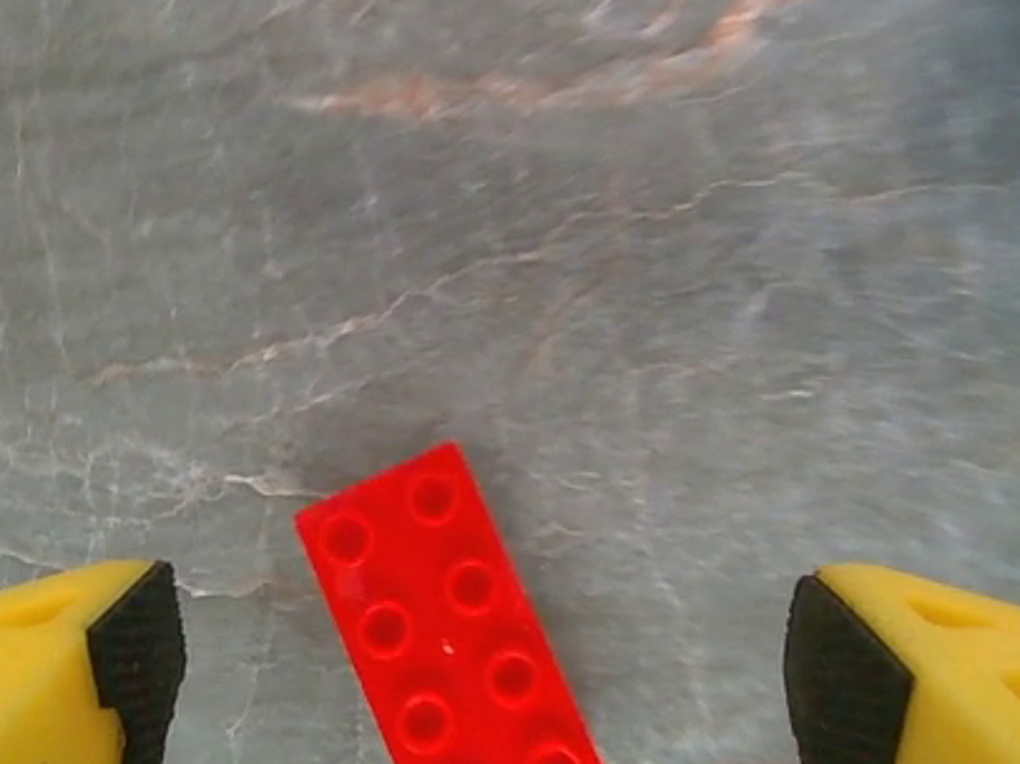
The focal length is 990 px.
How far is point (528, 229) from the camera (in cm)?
20.6
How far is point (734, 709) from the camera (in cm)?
18.4
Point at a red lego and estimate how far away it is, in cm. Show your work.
Pixel: (471, 697)
Edges: (366, 691), (536, 616)
Apparent size = √((536 − 366)² + (691 − 616)²) = 186 px
Actual size ≈ 3.1 cm
Distance = focal length × actual size ÷ apparent size = 990 × 3.1 ÷ 186 = 16.5 cm
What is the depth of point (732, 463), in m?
0.195
